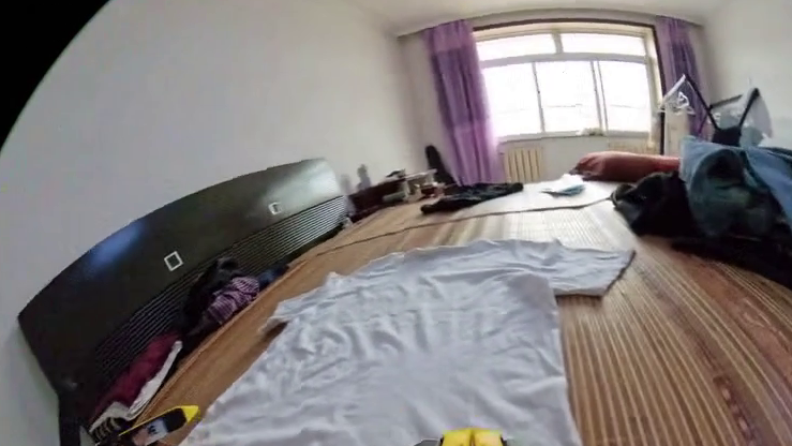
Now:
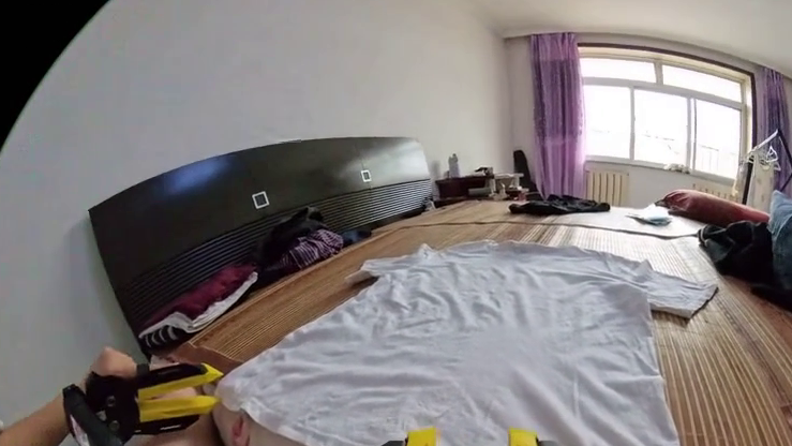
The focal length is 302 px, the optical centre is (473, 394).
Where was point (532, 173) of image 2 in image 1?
[446, 165]
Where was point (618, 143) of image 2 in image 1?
[527, 118]
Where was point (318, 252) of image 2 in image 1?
[235, 303]
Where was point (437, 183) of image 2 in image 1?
[351, 198]
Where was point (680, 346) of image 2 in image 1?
[591, 332]
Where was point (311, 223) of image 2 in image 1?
[224, 274]
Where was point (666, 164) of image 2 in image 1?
[578, 130]
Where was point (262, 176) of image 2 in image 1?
[174, 234]
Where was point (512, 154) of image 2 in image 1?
[424, 151]
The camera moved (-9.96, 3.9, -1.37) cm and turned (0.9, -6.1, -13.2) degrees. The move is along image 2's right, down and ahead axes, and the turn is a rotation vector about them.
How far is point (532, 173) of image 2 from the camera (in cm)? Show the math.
Same point in image 1: (446, 165)
Lens distortion: too large to triangulate
Estimated depth: about 388.4 cm
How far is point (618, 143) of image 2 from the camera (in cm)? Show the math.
Same point in image 1: (527, 118)
Lens distortion: too large to triangulate
Estimated depth: about 319.3 cm
